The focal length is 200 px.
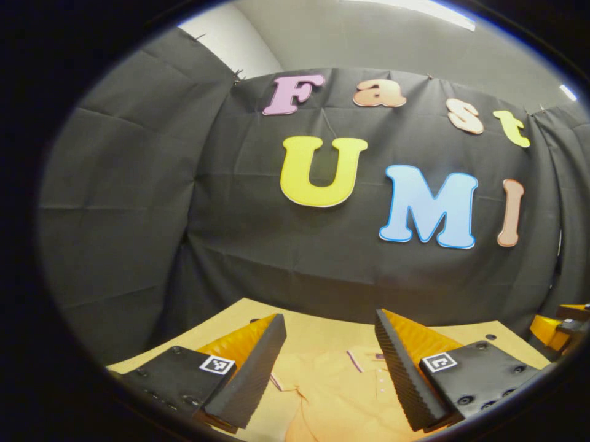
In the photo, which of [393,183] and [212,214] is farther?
[212,214]

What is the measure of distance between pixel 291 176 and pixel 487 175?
884 millimetres

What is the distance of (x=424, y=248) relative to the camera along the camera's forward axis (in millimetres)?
592

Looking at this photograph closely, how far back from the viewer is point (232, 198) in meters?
0.892

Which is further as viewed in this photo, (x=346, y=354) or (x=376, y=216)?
(x=376, y=216)

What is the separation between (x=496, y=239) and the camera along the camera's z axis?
0.479 meters

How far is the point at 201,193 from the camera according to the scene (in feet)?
3.130

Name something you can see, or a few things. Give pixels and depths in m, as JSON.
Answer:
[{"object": "table", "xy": [317, 328], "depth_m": 0.585}]

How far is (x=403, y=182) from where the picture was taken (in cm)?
64.5

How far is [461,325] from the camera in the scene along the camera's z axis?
0.477 meters

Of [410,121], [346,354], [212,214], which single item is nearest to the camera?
[346,354]

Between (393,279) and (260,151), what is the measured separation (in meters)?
0.852

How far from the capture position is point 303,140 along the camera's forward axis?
814 millimetres

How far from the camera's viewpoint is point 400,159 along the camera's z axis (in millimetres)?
663

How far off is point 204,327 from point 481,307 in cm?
107.5

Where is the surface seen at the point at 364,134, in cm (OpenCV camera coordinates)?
(28.1, -42.8, 72.6)

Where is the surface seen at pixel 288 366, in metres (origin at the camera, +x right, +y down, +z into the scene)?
(-0.040, 0.423, 0.374)

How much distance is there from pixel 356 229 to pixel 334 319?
41.7 centimetres
